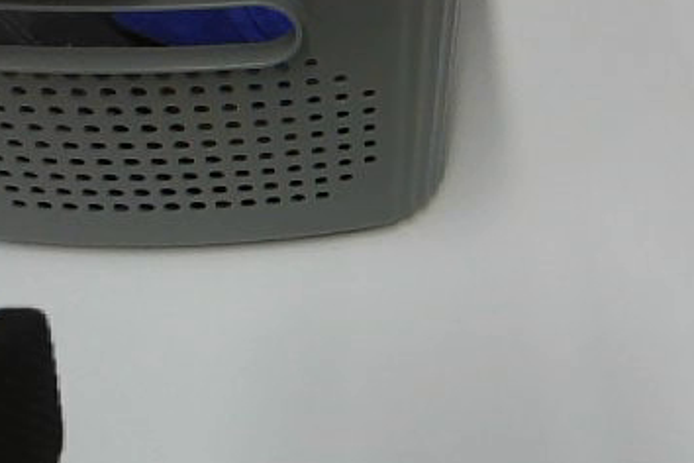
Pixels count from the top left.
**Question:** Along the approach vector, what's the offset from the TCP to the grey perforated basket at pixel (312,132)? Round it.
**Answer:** 25 centimeters

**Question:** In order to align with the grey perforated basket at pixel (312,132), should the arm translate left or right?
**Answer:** left

